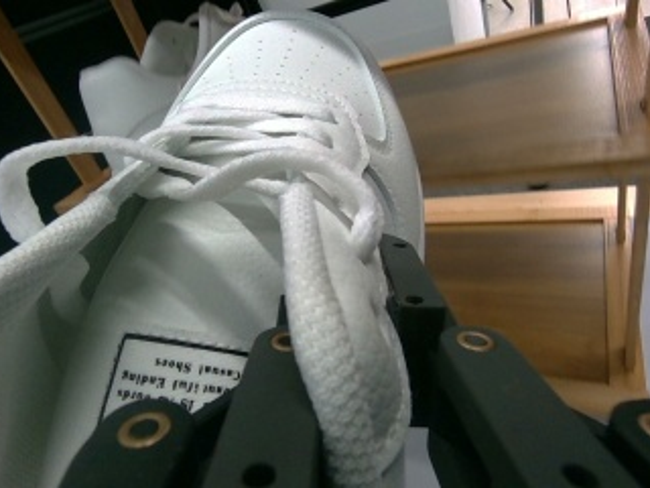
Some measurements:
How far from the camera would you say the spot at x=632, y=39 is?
0.282 metres or so.
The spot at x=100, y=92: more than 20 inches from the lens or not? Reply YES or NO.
NO
